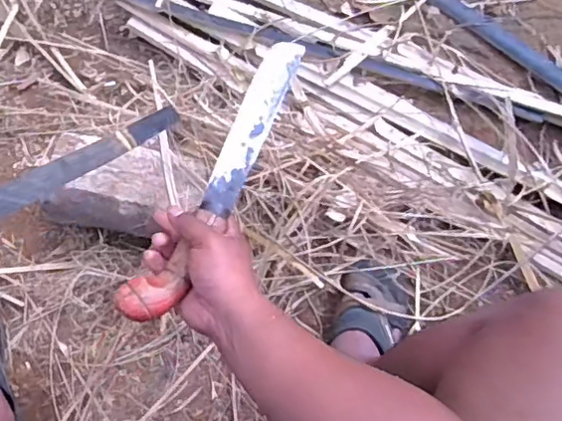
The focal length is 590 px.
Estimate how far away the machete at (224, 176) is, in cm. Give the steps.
Endpoints: (305, 48), (135, 319)
Physical span ≈ 32.7 cm
Span in pixels = √((305 - 135)² + (319 - 48)²) = 320 px
Distance = focal length × physical span / span in pixels = 590 × 32.7 / 320 = 60.3 cm
